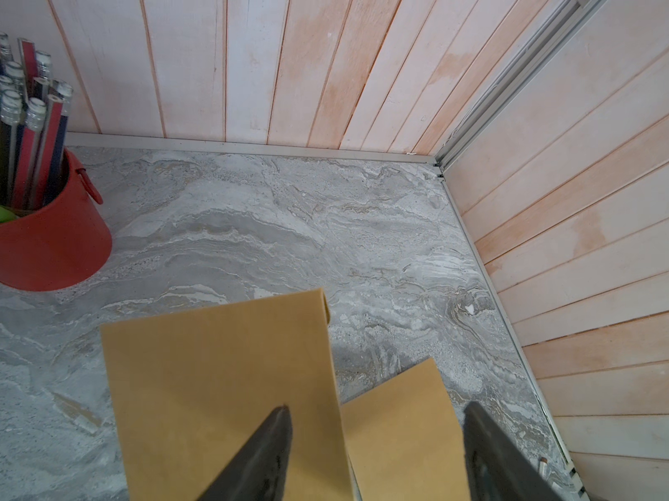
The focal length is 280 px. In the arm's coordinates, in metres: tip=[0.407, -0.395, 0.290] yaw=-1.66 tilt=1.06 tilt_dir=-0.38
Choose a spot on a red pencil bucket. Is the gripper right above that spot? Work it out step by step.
Red pencil bucket: pixel (45, 251)
Spot straight below the gripper: (263, 424)
Offset right in the picture ≈ -0.198 m
Offset up in the picture ≈ 0.113 m
Picture right, in the arm's axes = (cos(yaw), sin(yaw)) = (cos(-1.66), sin(-1.66)) = (-0.089, -0.996)
Picture up, in the arm's axes = (-sin(yaw), cos(yaw)) = (0.996, -0.089)
Move = offset right * picture right + offset up * picture up = -0.198 * (-0.089, -0.996) + 0.113 * (0.996, -0.089) = (0.130, 0.187) m
New position = tip + move = (0.407, -0.395) + (0.130, 0.187) = (0.537, -0.208) m
Distance to move = sqrt(0.130^2 + 0.187^2) = 0.228 m
Lined up (within 0.02 m)? 0.228 >= 0.02, so no
